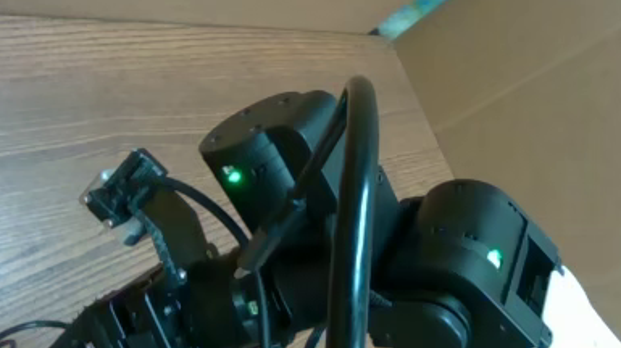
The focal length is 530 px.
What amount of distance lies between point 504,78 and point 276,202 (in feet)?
2.718

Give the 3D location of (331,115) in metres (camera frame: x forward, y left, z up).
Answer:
(0.245, -0.010, 0.027)

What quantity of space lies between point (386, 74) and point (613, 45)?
1.327ft

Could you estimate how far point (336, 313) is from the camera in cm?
7.9

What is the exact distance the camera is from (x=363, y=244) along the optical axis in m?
0.083

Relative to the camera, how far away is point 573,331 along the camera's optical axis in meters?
0.246

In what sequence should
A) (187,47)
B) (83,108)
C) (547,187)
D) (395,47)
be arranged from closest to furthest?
(83,108), (187,47), (547,187), (395,47)

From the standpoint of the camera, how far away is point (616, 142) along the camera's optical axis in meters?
0.843

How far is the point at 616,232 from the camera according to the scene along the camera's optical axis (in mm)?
859

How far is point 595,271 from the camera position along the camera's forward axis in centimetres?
89.3

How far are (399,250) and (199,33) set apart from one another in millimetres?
609

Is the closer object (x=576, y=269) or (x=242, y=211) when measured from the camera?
(x=242, y=211)

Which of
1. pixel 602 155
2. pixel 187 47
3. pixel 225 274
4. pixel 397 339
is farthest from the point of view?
pixel 602 155

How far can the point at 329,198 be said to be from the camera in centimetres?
24.2

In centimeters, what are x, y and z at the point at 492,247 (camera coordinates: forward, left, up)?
(23.4, -8.4, -3.4)

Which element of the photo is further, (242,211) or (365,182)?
(242,211)

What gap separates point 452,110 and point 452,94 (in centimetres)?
3.2

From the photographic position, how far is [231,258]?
0.293 meters

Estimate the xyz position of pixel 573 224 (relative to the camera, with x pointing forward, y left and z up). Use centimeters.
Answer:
(91.0, -47.5, -9.1)

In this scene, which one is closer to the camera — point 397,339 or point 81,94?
point 397,339

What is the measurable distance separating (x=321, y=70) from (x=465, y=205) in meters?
0.699

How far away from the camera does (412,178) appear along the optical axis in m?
0.964

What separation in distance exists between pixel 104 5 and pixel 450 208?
0.557 m
